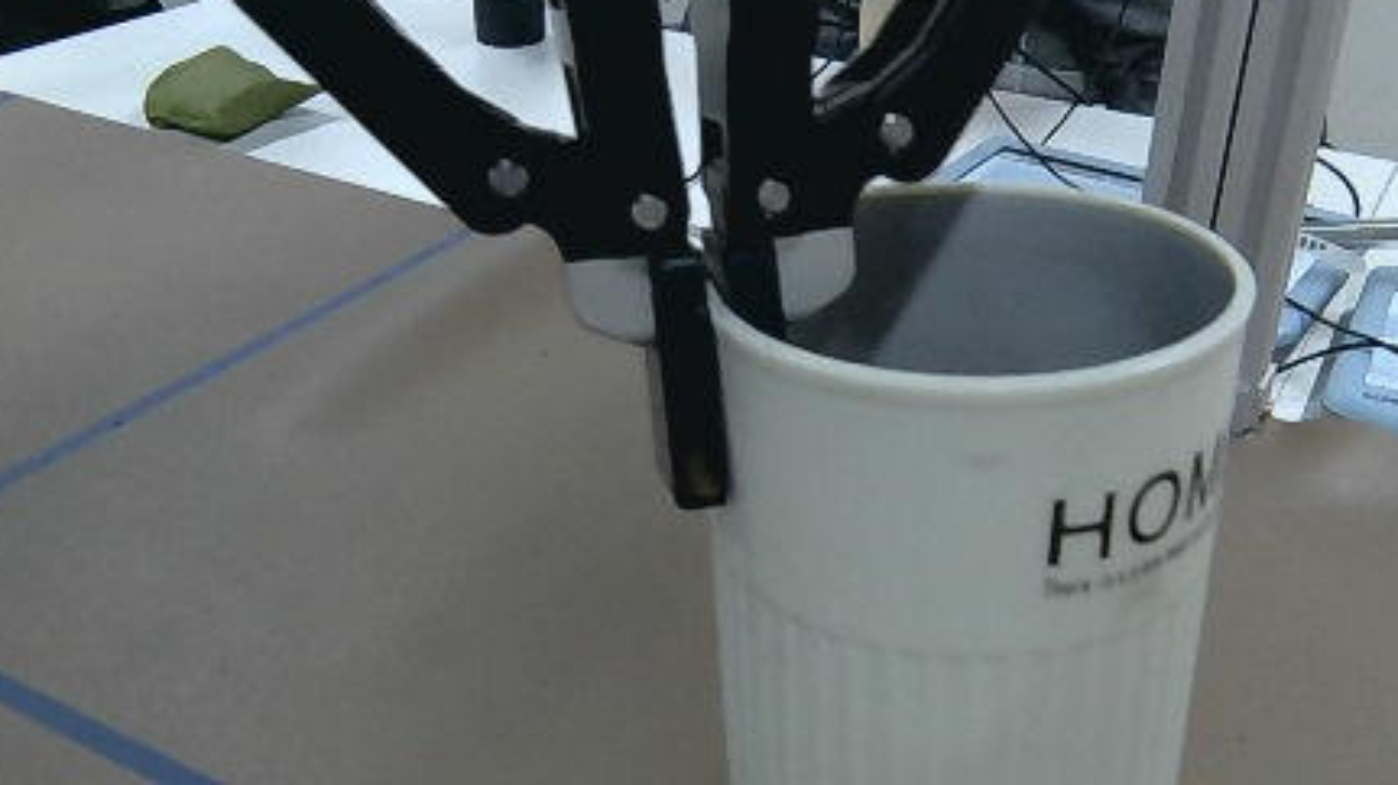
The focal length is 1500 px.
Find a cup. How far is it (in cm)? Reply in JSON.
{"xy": [961, 533], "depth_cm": 20.3}
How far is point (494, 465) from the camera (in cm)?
62.0
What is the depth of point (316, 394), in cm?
67.0
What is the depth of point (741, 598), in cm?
23.5
